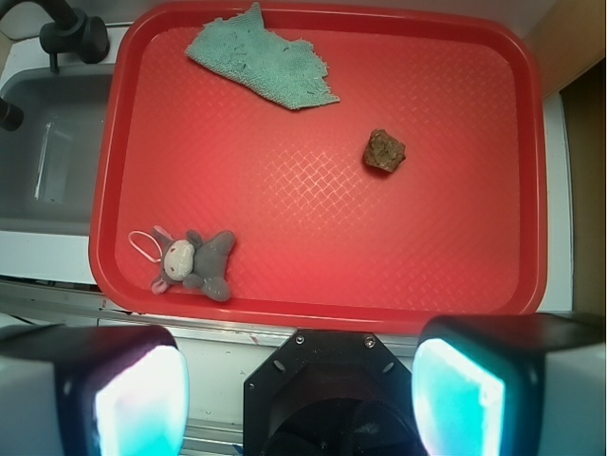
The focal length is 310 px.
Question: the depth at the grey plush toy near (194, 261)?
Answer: 26.7 cm

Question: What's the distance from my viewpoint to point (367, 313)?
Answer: 27.7 cm

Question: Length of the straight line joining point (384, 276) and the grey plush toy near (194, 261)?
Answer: 16.9 cm

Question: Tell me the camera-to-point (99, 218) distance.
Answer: 28.7 cm

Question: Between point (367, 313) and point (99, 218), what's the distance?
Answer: 26.2 cm

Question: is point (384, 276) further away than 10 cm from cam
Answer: yes

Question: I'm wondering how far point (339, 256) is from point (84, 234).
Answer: 25.5 cm

